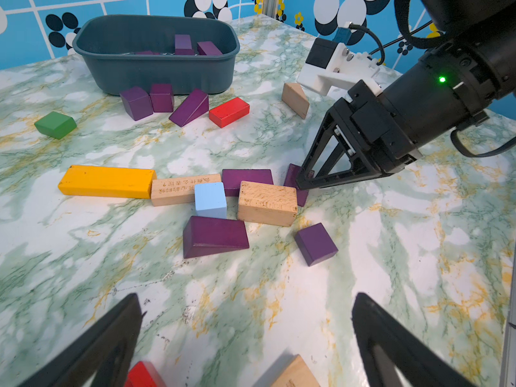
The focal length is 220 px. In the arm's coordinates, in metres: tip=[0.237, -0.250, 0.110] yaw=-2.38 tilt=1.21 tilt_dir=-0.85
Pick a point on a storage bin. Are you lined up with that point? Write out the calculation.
Storage bin: pixel (157, 73)
Spot straight below the gripper: (231, 342)
Error right in the image ≈ -0.124 m
Error up in the image ≈ 0.306 m
Image right, in the arm's axes = (cos(yaw), sin(yaw)) = (cos(-2.38), sin(-2.38)) = (-0.724, -0.690)
Image up, in the arm's axes = (-sin(yaw), cos(yaw)) = (0.690, -0.724)
Move = error right * image right + error up * image up = -0.124 * (-0.724, -0.690) + 0.306 * (0.690, -0.724) = (0.301, -0.136) m
Target = tip + move = (0.237, -0.250) + (0.301, -0.136) = (0.538, -0.386) m
Distance to move = sqrt(0.301^2 + (-0.136)^2) = 0.330 m
Lined up (within 0.02 m)? 0.330 >= 0.02, so no
